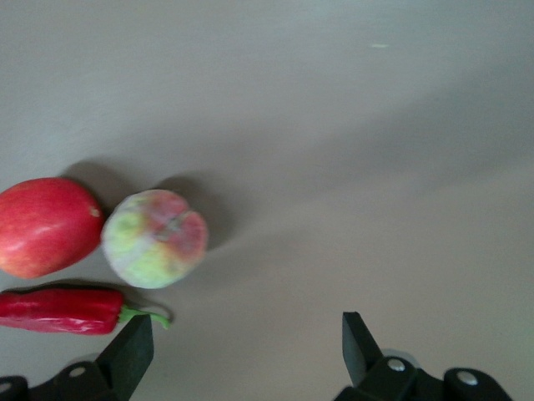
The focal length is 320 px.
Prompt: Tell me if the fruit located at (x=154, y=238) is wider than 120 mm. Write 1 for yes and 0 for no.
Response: 0

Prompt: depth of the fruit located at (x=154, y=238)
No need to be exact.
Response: 9 in

